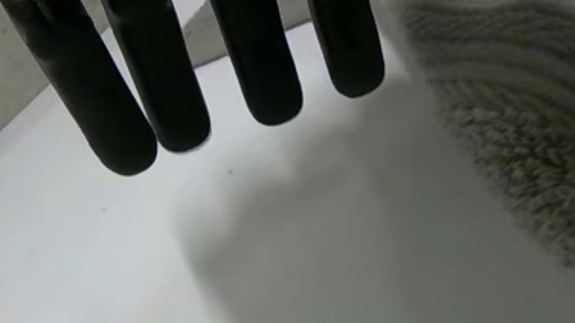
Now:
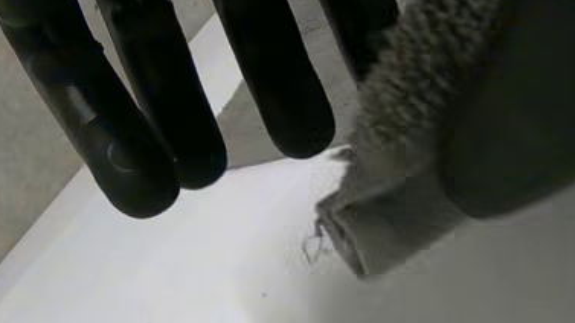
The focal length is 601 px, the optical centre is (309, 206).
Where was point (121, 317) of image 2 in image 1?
[76, 206]
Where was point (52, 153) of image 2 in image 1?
[28, 55]
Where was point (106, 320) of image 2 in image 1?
[60, 209]
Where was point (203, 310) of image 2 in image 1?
[164, 192]
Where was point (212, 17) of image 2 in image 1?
out of view
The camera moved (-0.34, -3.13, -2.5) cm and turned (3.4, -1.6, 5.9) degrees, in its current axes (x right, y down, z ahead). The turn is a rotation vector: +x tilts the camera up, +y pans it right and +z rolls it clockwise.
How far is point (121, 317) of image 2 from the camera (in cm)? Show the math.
In image 1: (76, 206)
Lens distortion: small
Corrected for the turn = (76, 206) rotated by (-3.4, 1.6, -5.9) degrees = (97, 264)
Parallax in y = 264 - 317 = -53 px
Pixels from centre = 264 - 206 = 58 px
Depth = (focal length × move down - pixels from centre × move ahead) / parallax = (601 × (-3.13) - 58 × (-2.5)) / (-53) = (-1881.13 - (-145)) / (-53) = -1736.13 / (-53) = 32.8 cm
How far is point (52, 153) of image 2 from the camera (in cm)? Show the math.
In image 1: (28, 55)
Lens distortion: small
Corrected for the turn = (28, 55) rotated by (-3.4, 1.6, -5.9) degrees = (39, 122)
Parallax in y = 122 - 153 = -31 px
Pixels from centre = 122 - 206 = -84 px
Depth = (focal length × move down - pixels from centre × move ahead) / parallax = (601 × (-3.13) - (-84) × (-2.5)) / (-31) = (-1881.13 - 210) / (-31) = -2091.13 / (-31) = 67.5 cm
